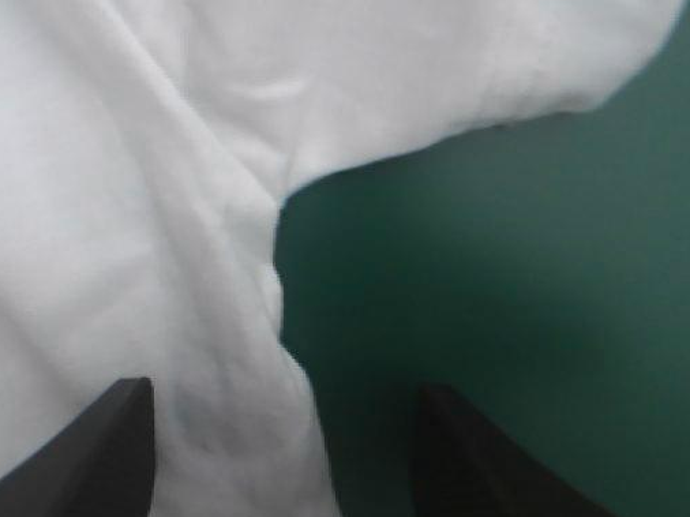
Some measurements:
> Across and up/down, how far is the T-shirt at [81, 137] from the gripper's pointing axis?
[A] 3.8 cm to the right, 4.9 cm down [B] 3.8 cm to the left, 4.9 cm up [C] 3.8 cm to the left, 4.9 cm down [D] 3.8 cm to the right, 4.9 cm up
B
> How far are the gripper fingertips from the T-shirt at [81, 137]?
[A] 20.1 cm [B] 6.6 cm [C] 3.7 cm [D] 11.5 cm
B
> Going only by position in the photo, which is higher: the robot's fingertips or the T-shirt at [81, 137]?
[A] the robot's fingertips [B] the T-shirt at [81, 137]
B
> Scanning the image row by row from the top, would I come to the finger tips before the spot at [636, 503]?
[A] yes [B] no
A
